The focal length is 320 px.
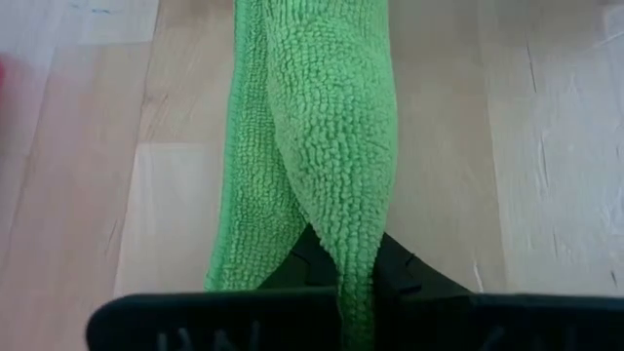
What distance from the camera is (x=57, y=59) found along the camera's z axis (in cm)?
12.5

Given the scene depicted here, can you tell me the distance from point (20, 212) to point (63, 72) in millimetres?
55

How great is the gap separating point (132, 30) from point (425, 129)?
0.120 metres

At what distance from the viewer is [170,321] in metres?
0.034

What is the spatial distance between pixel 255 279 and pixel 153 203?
45 millimetres

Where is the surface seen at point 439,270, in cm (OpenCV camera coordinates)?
(4.0, 3.0, 10.2)

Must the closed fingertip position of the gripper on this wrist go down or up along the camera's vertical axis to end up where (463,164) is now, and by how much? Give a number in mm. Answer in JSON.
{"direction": "up", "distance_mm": 24}

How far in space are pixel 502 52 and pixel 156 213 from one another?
13.5 centimetres

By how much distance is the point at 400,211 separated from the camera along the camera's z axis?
0.353 ft

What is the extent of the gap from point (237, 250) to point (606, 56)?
0.480 feet

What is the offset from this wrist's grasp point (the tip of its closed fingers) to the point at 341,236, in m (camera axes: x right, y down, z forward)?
(-0.003, -0.003, -0.024)

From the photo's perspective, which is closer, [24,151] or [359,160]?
[359,160]

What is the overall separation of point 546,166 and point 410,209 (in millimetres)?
49

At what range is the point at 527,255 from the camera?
3.99 inches

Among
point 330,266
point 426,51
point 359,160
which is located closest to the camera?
point 330,266

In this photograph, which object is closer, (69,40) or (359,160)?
(359,160)

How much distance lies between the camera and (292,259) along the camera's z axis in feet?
0.237

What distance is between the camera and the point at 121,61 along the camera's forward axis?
0.401 ft

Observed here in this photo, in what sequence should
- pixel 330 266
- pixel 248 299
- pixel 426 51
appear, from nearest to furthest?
pixel 248 299 → pixel 330 266 → pixel 426 51

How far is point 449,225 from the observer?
104 mm

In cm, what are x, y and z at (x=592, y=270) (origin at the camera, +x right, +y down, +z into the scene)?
(8.9, 3.0, 10.0)

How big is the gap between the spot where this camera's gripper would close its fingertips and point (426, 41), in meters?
0.076

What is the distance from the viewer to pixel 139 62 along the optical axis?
0.122 meters

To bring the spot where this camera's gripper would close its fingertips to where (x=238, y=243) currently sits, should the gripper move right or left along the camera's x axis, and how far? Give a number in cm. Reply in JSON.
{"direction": "left", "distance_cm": 3.6}

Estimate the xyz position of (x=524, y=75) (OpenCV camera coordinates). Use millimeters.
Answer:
(74, -36, 110)

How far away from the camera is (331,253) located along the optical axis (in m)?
0.076
